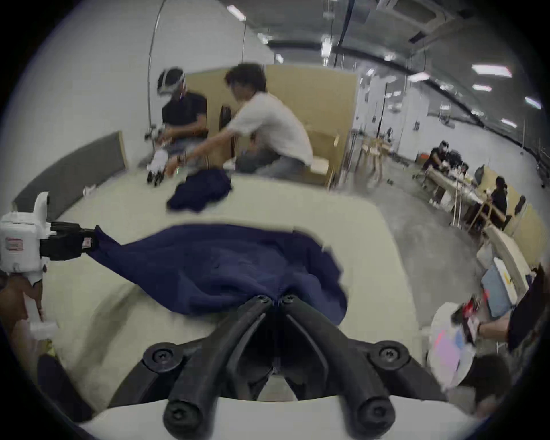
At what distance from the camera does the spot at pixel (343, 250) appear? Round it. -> Approximately 47 centimetres.
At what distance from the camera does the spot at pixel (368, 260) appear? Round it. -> Approximately 43 centimetres.
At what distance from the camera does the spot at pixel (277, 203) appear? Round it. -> Approximately 65 centimetres.
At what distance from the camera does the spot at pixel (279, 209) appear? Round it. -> Approximately 62 centimetres.
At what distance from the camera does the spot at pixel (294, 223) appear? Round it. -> Approximately 55 centimetres.
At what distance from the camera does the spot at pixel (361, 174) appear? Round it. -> Approximately 262 centimetres.
